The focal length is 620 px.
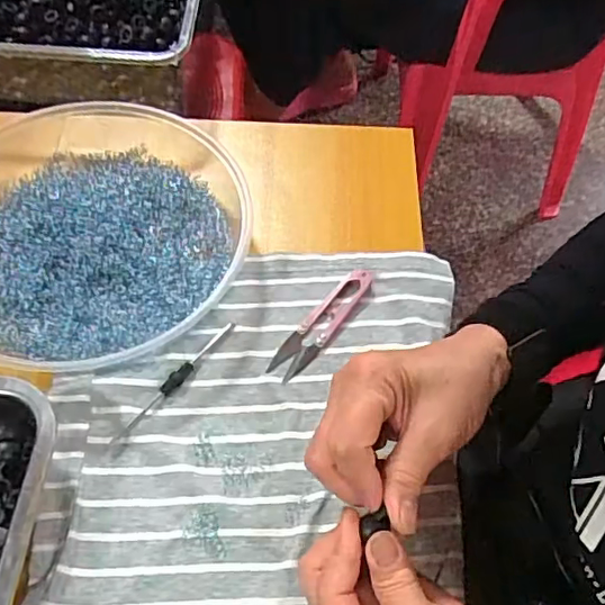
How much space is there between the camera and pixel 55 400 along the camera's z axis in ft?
1.331

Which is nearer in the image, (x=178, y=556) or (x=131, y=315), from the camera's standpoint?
(x=178, y=556)

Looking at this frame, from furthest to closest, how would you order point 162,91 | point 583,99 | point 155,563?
point 583,99
point 162,91
point 155,563

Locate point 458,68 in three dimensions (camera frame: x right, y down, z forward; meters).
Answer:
(0.224, -0.334, 0.910)

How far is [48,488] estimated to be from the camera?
1.246 ft

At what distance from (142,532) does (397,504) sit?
0.160 m

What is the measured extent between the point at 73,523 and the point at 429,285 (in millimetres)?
289

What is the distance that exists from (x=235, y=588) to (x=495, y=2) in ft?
2.511

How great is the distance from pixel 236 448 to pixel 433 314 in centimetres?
17.1

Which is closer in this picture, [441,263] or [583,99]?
[441,263]

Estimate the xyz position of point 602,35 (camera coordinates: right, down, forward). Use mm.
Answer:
(444, -394, 936)

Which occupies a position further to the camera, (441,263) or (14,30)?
(14,30)

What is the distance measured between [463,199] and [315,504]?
3.188ft

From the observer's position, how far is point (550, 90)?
0.983m

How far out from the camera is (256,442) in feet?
1.314

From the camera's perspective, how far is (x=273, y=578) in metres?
0.355

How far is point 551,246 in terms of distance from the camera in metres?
1.188

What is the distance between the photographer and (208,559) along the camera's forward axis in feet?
1.190

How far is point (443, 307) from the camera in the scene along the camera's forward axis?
17.95 inches

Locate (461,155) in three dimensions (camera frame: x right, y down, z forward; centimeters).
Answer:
(32.7, -29.9, 129.1)

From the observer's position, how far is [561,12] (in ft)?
2.864

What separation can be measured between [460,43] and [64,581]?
32.00 inches

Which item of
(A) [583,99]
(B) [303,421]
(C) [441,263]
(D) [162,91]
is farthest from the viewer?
(A) [583,99]
